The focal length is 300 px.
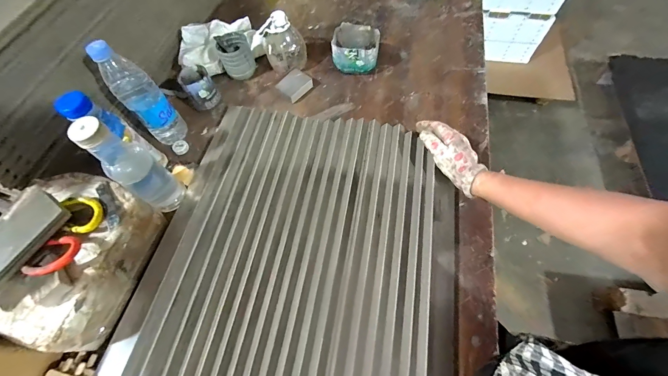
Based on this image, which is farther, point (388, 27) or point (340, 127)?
point (388, 27)

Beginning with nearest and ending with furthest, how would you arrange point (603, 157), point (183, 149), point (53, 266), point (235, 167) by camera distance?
point (53, 266), point (235, 167), point (183, 149), point (603, 157)

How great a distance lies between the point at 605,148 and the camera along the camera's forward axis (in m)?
1.371

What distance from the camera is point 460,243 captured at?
0.492 metres

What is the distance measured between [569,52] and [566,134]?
1.618 feet

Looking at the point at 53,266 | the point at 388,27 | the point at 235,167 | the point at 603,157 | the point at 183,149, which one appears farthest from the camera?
the point at 603,157

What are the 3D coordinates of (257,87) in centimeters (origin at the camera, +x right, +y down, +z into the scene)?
(-17.3, -22.5, 66.3)

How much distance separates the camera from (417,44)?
67.8cm

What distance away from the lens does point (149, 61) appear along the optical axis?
2.069 feet

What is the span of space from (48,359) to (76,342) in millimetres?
89

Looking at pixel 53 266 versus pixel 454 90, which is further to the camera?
pixel 454 90

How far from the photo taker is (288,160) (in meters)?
0.524

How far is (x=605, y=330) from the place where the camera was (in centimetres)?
107.3

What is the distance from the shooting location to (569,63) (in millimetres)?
1583

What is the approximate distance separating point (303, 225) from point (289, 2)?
2.100 feet

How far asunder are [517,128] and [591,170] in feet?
1.140

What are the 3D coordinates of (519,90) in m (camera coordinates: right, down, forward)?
(0.996, -0.522, 1.583)

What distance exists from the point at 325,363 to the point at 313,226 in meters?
0.191

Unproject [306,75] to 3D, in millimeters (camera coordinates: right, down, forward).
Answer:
(-62, -251, 658)

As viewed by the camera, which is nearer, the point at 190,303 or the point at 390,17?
the point at 190,303

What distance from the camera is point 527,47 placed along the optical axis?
146.6cm

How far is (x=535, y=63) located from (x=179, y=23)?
5.376 feet

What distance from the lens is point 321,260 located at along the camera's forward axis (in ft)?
1.475
